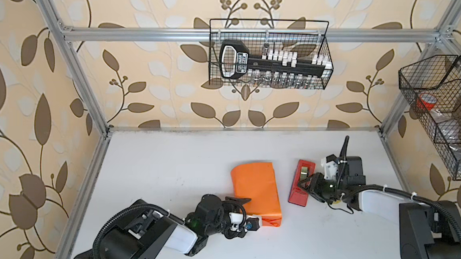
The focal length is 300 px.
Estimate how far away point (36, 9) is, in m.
0.858
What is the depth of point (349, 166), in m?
0.782
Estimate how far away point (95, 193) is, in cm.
105.2
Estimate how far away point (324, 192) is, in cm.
86.3
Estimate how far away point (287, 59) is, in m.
0.835
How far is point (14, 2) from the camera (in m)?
0.763
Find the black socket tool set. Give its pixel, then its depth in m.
(236, 62), 0.858 m
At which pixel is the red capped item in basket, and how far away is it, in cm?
(425, 100), 89.3 cm
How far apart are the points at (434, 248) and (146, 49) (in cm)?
94.9
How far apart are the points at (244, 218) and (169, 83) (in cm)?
59.3
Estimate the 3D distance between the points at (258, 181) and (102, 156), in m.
0.623
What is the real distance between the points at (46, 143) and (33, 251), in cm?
31.7
